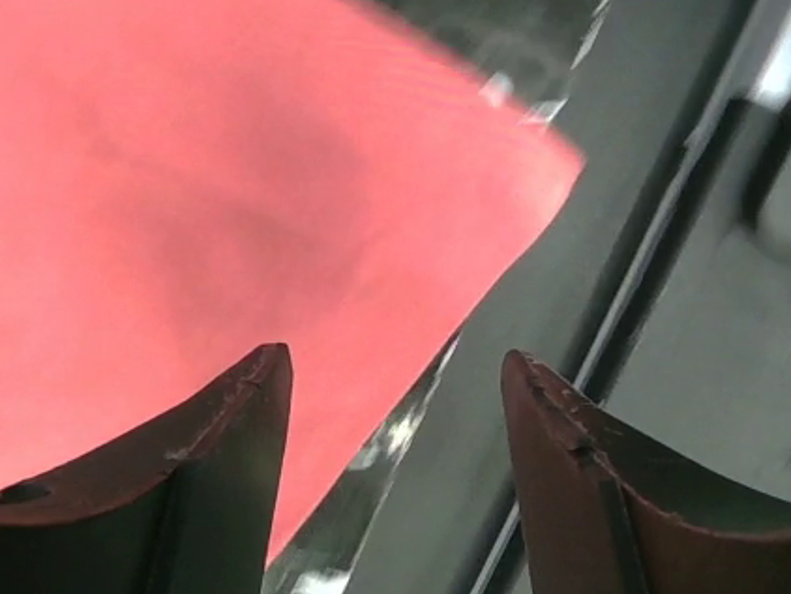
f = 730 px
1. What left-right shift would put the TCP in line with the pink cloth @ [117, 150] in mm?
Left by 68 millimeters.
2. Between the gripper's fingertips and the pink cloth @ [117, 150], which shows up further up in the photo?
The pink cloth @ [117, 150].
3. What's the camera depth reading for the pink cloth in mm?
175 millimeters.
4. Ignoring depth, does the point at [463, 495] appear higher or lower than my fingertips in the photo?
Lower.
